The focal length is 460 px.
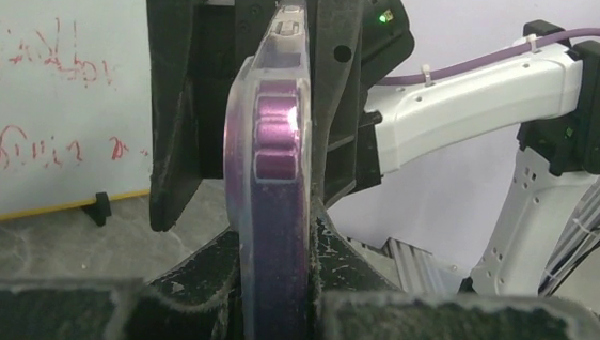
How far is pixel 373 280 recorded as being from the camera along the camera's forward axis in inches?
3.20

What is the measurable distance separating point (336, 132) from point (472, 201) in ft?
2.270

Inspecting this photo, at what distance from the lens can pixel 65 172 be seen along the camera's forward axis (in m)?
0.541

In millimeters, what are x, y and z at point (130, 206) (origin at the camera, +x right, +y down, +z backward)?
(-228, 49, -628)

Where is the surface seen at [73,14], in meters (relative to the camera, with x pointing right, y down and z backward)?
(-0.273, -0.188, -0.549)

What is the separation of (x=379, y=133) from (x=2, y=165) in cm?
40.1

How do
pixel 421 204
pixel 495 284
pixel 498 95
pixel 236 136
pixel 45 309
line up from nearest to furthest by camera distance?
pixel 45 309, pixel 236 136, pixel 498 95, pixel 495 284, pixel 421 204

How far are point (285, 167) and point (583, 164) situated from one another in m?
0.419

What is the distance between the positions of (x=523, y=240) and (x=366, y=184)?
21.9cm

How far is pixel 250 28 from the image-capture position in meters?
0.209

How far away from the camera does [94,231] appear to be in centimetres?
56.1

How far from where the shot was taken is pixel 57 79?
534 millimetres

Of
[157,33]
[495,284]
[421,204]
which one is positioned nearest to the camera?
[157,33]

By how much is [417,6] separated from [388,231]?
0.403 m

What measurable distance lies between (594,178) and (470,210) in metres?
0.427

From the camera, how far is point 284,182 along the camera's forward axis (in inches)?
2.58

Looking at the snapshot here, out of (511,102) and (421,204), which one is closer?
(511,102)

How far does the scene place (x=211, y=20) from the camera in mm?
211

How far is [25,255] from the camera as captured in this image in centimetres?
48.9

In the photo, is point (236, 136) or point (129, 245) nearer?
point (236, 136)

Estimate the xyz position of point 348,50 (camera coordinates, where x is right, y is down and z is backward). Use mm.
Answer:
(21, -50, -192)

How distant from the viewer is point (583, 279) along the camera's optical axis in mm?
1088
